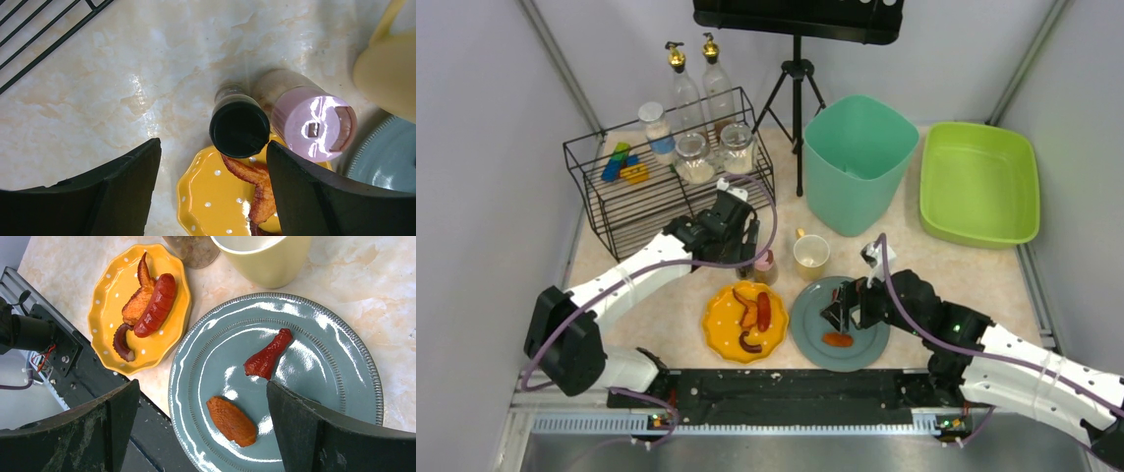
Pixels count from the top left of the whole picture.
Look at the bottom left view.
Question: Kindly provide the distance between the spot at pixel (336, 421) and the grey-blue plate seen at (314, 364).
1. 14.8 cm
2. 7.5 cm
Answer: 1.

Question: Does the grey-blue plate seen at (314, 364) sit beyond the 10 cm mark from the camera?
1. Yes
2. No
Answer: 1.

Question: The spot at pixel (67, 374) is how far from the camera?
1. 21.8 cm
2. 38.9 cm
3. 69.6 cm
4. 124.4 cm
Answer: 2.

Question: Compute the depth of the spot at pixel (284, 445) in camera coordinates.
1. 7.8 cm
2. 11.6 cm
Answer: 2.

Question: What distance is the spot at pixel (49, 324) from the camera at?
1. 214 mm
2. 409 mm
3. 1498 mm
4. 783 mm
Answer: 2.

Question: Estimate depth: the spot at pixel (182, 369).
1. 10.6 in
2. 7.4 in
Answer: 1.

